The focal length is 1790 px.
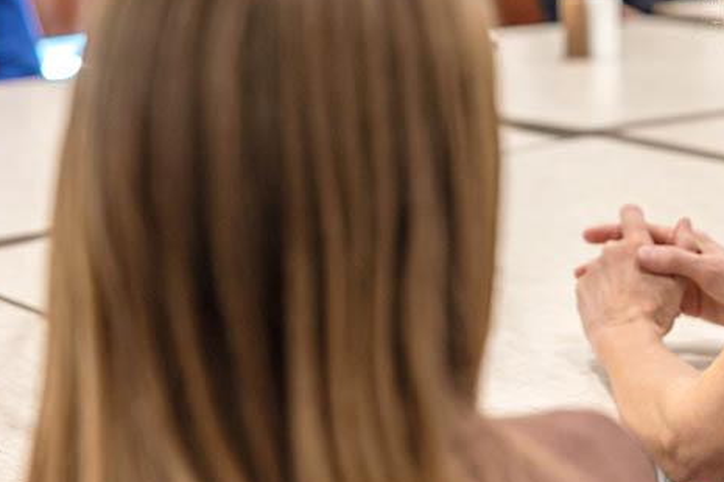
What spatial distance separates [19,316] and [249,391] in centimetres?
111

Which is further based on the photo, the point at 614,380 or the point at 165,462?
the point at 614,380

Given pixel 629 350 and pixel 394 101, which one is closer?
pixel 394 101

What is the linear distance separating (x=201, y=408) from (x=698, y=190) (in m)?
1.54

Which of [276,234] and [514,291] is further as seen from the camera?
[514,291]

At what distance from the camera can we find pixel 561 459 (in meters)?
0.86

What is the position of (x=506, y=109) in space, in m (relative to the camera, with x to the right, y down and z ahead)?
(0.22, -0.20, 2.74)

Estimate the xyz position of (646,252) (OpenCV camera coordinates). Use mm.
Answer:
(254, 11, 1592)

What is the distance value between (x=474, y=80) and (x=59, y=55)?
4026mm

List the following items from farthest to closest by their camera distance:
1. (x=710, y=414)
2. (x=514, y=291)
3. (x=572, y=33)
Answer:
1. (x=572, y=33)
2. (x=514, y=291)
3. (x=710, y=414)

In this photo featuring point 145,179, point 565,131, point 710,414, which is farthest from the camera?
point 565,131

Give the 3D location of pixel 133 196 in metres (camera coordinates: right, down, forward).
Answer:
(-0.09, -0.02, 0.71)

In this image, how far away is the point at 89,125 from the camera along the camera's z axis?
0.72 meters

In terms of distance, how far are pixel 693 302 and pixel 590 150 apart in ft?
2.73

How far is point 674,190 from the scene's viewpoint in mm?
2183

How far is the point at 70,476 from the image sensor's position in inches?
29.2

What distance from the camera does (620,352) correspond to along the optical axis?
1.49 metres

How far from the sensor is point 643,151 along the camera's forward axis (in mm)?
2418

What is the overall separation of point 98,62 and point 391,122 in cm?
12

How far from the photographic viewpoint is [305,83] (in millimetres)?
698

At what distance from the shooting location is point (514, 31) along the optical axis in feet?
11.4

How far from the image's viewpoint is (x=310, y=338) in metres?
0.72

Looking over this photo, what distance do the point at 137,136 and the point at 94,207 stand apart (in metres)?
0.04
